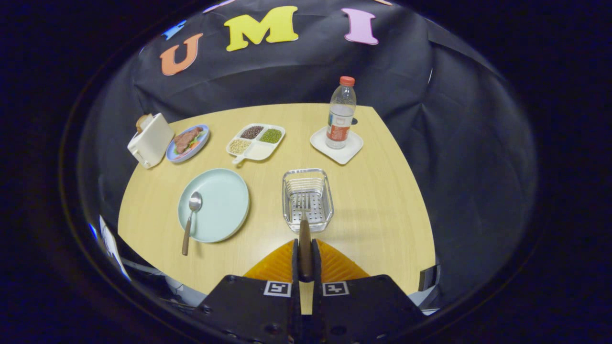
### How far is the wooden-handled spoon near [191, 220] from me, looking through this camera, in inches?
around 10.2 in

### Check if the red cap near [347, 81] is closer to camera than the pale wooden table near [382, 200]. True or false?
true

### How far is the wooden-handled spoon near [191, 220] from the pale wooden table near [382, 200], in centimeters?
around 44.7 cm

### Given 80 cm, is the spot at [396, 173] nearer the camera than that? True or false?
true

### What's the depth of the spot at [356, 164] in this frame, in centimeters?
around 38.7 cm

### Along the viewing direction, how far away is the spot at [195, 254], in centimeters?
around 22.2 cm

